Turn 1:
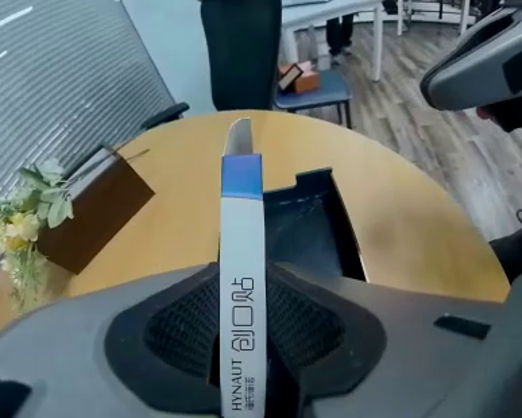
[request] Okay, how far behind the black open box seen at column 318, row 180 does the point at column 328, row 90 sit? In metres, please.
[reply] 0.689
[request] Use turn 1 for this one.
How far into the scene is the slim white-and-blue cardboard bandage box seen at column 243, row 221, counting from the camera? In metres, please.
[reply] 0.104
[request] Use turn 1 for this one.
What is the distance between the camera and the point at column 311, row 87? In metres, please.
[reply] 0.929
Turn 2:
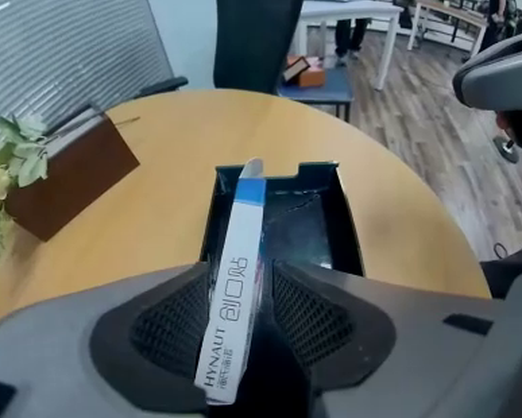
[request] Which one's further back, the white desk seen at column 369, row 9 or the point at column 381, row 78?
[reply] point at column 381, row 78
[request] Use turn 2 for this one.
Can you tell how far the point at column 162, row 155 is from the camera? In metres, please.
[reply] 0.296
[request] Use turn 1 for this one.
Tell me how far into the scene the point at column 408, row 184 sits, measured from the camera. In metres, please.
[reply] 0.240
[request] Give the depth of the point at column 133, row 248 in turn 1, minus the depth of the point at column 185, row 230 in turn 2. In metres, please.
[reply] 0.048
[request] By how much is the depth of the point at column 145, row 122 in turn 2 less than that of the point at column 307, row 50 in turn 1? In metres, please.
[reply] 1.813
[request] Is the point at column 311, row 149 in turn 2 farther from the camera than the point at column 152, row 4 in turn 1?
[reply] no
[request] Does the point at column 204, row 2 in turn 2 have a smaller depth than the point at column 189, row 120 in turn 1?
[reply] no
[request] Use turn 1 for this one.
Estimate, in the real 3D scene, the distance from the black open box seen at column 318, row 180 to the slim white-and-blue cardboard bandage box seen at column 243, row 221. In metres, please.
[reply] 0.156
